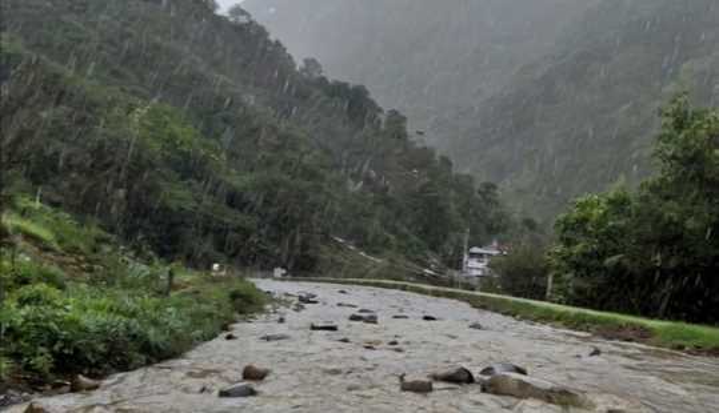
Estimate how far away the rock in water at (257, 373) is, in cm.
817.6
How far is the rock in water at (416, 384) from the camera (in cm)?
753.9
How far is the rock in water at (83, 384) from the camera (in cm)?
703.5
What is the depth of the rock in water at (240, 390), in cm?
710.5
